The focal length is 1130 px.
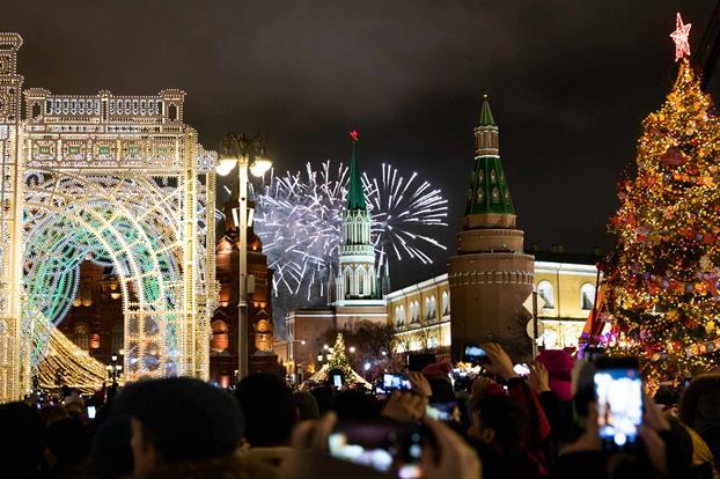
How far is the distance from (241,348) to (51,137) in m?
12.8

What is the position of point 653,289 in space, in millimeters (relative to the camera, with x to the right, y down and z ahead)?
(6729, 1156, 26393)

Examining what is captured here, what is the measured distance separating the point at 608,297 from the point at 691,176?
3600 mm

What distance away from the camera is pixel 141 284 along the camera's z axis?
32000 mm

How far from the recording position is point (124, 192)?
31.2 m

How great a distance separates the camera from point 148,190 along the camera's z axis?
3111 cm

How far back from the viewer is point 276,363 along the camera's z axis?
53218mm

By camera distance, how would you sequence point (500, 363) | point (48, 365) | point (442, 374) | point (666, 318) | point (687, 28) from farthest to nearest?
point (48, 365)
point (687, 28)
point (666, 318)
point (442, 374)
point (500, 363)

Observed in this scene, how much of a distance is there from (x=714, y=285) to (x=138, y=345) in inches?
614

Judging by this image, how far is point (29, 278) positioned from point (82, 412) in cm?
2201

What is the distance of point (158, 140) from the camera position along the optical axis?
30902 millimetres

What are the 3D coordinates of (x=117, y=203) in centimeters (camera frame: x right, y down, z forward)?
(-669, -101, 3095)

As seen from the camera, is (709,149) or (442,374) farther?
(709,149)

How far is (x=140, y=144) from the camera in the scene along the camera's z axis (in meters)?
30.8

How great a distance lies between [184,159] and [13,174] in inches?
182

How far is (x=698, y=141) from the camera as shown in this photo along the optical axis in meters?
26.7

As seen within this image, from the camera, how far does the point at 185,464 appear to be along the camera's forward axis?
314cm

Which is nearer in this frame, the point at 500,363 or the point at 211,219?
the point at 500,363

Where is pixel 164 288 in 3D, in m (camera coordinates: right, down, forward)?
(-5.52, 1.39, 31.79)

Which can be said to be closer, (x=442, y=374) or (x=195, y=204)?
(x=442, y=374)

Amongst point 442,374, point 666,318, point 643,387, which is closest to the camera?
point 643,387

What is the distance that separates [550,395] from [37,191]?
25319 millimetres

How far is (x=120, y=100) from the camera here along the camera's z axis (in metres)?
30.7
